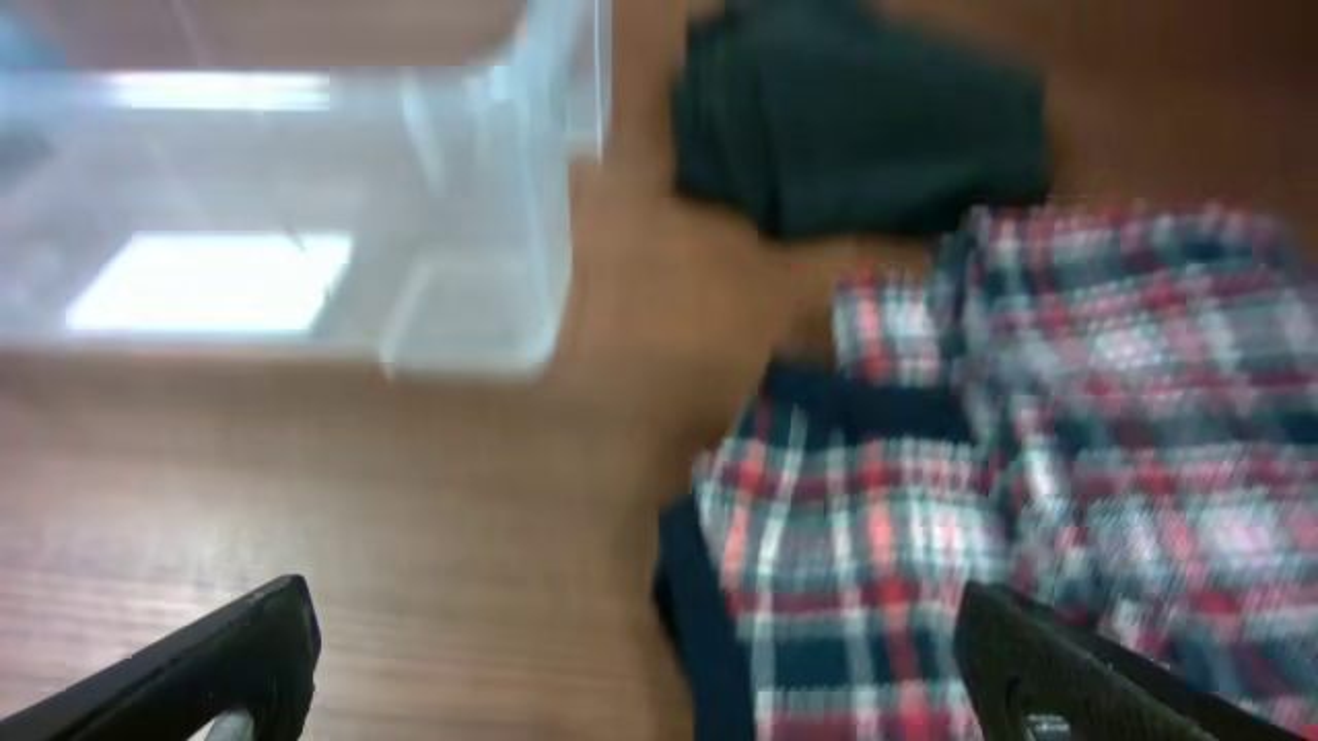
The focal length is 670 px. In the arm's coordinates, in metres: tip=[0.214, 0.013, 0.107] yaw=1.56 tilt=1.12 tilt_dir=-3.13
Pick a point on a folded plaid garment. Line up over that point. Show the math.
Folded plaid garment: at (1030, 453)
Going straight down, the gripper lands: below the picture
Error right in the picture ≈ 0.115 m
Error up in the picture ≈ 0.079 m
Picture right, in the arm's axes = (cos(yaw), sin(yaw)) = (cos(1.56), sin(1.56)) = (0.011, 1.000)
Picture up, in the arm's axes = (-sin(yaw), cos(yaw)) = (-1.000, 0.011)
Move = error right × picture right + error up × picture up = 0.115 × (0.011, 1.000) + 0.079 × (-1.000, 0.011) = (-0.078, 0.116) m
New position = tip + move = (0.214, 0.013) + (-0.078, 0.116) = (0.136, 0.129) m
Length of the move = √((-0.078)² + 0.116²) = 0.140 m
Already lined up (within 0.02 m)? 0.140 ≥ 0.02, so no
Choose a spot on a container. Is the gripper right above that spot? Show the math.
Container: at (289, 186)
Going straight down, the gripper lands: below the picture
Error right in the picture ≈ -0.116 m
Error up in the picture ≈ 0.141 m
Picture right, in the arm's axes = (cos(yaw), sin(yaw)) = (cos(1.56), sin(1.56)) = (0.011, 1.000)
Picture up, in the arm's axes = (-sin(yaw), cos(yaw)) = (-1.000, 0.011)
Move = error right × picture right + error up × picture up = -0.116 × (0.011, 1.000) + 0.141 × (-1.000, 0.011) = (-0.142, -0.114) m
New position = tip + move = (0.214, 0.013) + (-0.142, -0.114) = (0.072, -0.101) m
Length of the move = √((-0.142)² + (-0.114)²) = 0.182 m
Lined up (within 0.02 m)? 0.182 ≥ 0.02, so no
